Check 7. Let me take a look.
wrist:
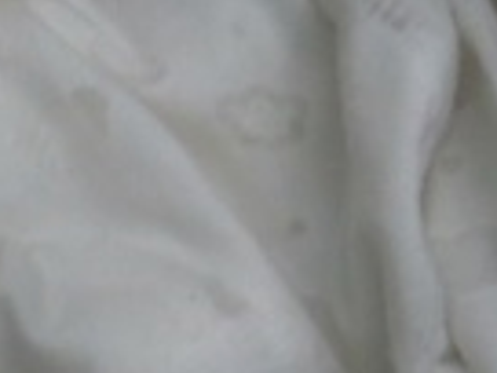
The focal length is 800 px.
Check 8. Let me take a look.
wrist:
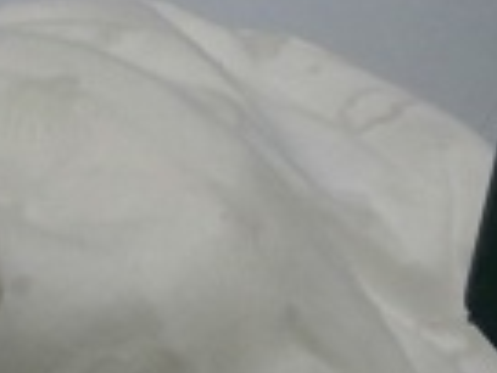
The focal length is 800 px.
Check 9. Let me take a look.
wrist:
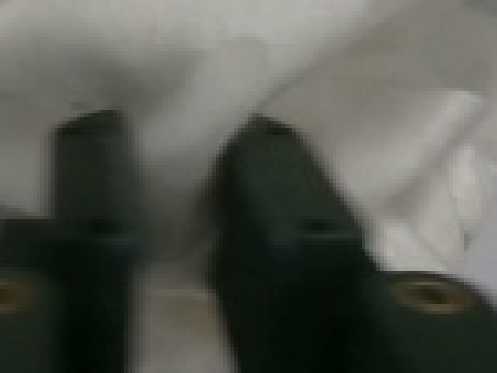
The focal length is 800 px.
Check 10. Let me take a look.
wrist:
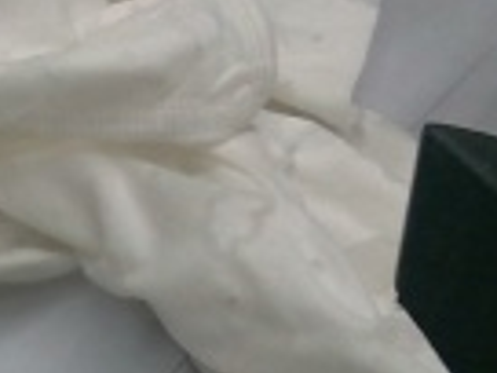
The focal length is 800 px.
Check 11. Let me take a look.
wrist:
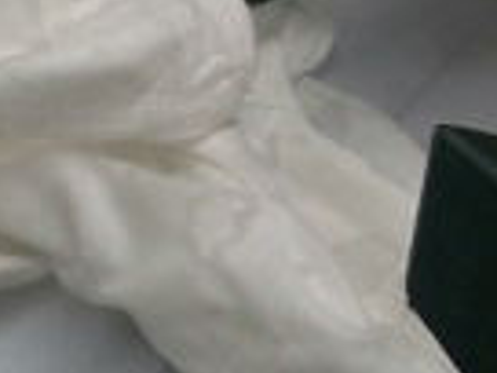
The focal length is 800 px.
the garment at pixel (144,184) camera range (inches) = 6.5
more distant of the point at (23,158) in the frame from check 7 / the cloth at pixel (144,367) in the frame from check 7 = point at (23,158) in the frame from check 7
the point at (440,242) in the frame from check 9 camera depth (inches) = 7.0
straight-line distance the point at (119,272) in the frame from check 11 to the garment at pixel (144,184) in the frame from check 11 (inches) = 0.8
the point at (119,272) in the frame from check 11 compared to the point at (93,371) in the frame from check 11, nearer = point at (119,272) in the frame from check 11
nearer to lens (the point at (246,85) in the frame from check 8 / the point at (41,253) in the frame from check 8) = point at (41,253) in the frame from check 8
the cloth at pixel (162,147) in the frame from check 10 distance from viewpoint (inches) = 7.1
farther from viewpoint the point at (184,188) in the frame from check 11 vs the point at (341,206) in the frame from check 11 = point at (341,206) in the frame from check 11
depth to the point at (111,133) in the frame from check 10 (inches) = 6.9
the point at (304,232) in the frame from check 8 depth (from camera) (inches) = 5.6
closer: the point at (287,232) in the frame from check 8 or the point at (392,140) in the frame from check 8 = point at (287,232) in the frame from check 8
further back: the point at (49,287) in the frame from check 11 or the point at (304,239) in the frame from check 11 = point at (49,287) in the frame from check 11
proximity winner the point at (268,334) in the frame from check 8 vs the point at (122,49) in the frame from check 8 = point at (268,334) in the frame from check 8
